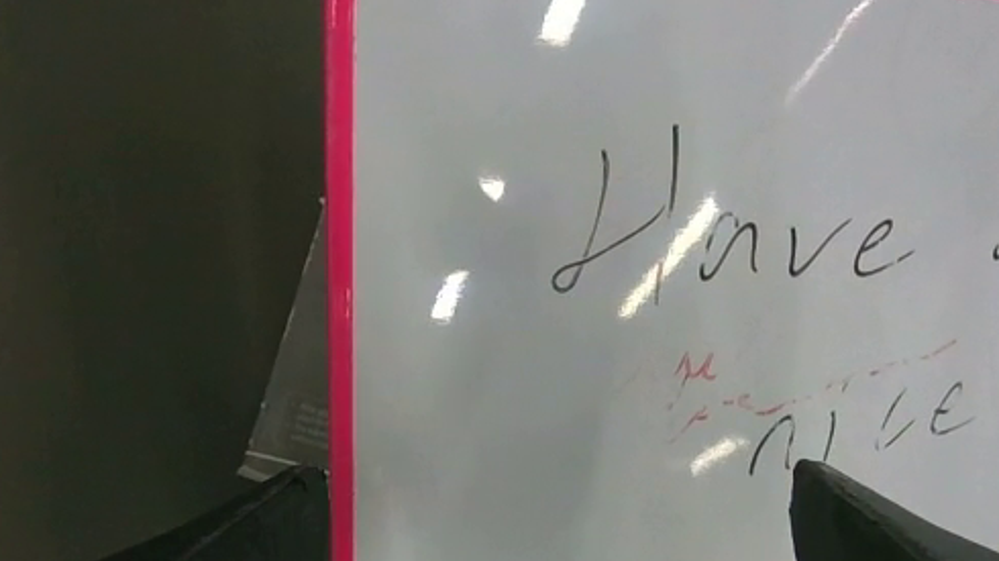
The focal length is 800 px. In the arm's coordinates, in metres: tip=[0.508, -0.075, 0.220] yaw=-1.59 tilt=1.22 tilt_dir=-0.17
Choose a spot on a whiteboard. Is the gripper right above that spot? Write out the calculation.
Whiteboard: at (706, 207)
Where the gripper would land: (445, 536)
Error right in the image ~ 0.051 m
Error up in the image ~ 0.082 m
Image right, in the arm's axes = (cos(yaw), sin(yaw)) = (cos(-1.59), sin(-1.59)) = (-0.019, -1.000)
Image up, in the arm's axes = (-sin(yaw), cos(yaw)) = (1.000, -0.019)
Move = error right * image right + error up * image up = 0.051 * (-0.019, -1.000) + 0.082 * (1.000, -0.019) = (0.081, -0.053) m
New position = tip + move = (0.508, -0.075) + (0.081, -0.053) = (0.589, -0.128) m
Length of the move = sqrt(0.081**2 + (-0.053)**2) = 0.097 m
Lined up (within 0.02 m)? 0.097 >= 0.02, so no
